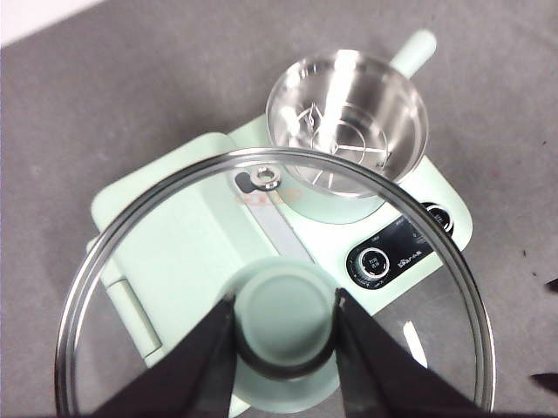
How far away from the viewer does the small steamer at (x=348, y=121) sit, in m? Estimated at 0.438 m.
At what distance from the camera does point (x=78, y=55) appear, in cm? Roughly 55.9 cm.
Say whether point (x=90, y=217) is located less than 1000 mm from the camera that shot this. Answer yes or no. Yes
